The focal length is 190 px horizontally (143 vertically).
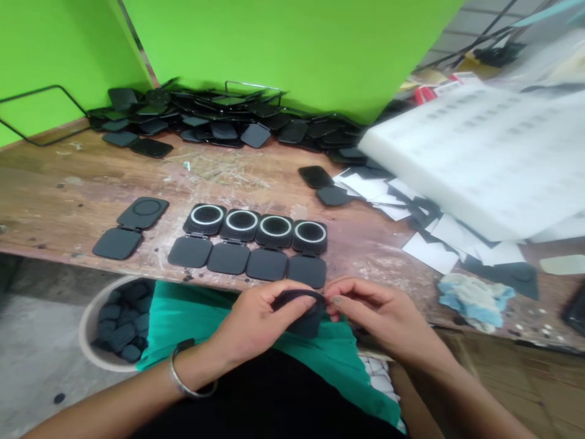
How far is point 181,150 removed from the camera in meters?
0.407

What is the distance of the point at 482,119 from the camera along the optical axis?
415 mm

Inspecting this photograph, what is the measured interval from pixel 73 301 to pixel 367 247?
1.257 m

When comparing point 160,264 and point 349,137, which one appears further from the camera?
point 349,137

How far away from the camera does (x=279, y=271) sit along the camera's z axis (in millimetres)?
293

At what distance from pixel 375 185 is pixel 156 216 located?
42.3 centimetres

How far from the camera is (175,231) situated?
297 mm

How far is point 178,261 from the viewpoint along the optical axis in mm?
270

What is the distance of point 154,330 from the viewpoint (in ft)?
1.059

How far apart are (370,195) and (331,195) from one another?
0.078 m

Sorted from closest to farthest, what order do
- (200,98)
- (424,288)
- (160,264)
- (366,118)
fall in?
(160,264), (424,288), (200,98), (366,118)

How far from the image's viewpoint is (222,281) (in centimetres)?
27.0

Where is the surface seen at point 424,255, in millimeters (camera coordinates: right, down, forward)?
(224, 82, 373)

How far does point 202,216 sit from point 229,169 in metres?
0.156

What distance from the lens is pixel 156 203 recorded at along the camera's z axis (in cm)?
31.3

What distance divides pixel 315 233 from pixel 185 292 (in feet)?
1.036

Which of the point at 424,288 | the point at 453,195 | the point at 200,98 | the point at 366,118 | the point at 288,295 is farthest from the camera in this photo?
the point at 366,118

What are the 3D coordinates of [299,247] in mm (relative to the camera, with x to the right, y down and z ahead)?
(10, 61, 320)

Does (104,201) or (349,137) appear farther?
(349,137)

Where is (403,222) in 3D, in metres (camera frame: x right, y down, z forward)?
(0.206, 0.009, 0.406)

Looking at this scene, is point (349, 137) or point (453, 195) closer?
point (453, 195)

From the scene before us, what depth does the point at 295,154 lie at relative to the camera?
468 millimetres

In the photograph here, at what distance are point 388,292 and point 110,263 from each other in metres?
0.369
